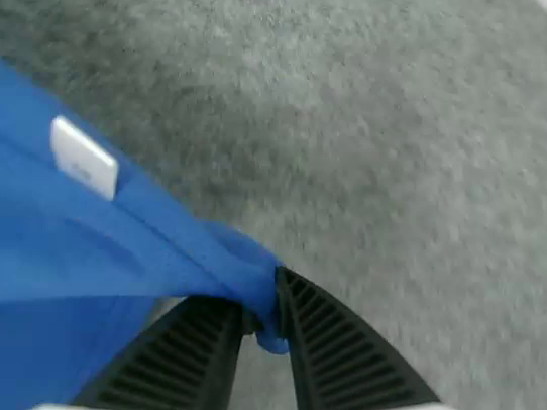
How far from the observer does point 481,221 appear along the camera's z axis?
0.346 meters

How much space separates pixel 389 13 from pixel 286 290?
25.9cm

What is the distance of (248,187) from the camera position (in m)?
0.279

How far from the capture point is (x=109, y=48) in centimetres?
25.2

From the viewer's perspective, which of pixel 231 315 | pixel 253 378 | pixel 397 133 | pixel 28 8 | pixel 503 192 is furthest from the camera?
pixel 503 192

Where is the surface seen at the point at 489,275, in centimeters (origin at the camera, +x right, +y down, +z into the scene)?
(17.0, 5.5, 35.0)

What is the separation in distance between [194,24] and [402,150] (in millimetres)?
160

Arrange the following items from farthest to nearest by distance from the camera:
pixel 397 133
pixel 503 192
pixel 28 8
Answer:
pixel 503 192, pixel 397 133, pixel 28 8

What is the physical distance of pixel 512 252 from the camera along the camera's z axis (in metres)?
0.358

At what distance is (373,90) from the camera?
30.9cm

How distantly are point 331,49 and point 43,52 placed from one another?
0.167m

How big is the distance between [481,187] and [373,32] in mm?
144

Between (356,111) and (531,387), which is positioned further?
(531,387)

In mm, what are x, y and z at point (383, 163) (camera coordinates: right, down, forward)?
(76, -29, 312)

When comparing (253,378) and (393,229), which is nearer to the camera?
(253,378)

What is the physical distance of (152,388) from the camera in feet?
0.281

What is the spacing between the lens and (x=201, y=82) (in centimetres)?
26.8

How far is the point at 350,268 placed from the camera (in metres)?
0.305

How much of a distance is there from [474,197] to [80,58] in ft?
0.929

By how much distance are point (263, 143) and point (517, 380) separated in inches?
11.22

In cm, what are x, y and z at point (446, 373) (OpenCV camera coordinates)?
(13.0, 12.6, 33.6)

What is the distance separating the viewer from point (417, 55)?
32.1cm

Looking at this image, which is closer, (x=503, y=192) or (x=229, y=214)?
(x=229, y=214)
